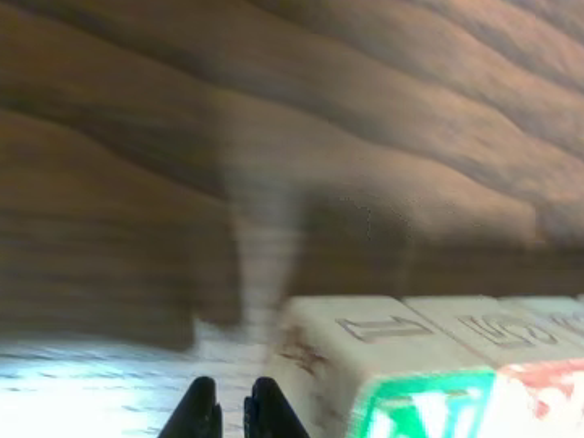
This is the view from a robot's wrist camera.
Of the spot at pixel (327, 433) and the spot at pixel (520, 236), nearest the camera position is the spot at pixel (327, 433).
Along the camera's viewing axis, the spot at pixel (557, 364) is 104mm out.
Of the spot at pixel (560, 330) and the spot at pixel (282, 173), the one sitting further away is the spot at pixel (560, 330).
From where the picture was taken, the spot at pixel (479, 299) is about 136mm away.
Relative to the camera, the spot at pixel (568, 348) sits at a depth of 112mm.
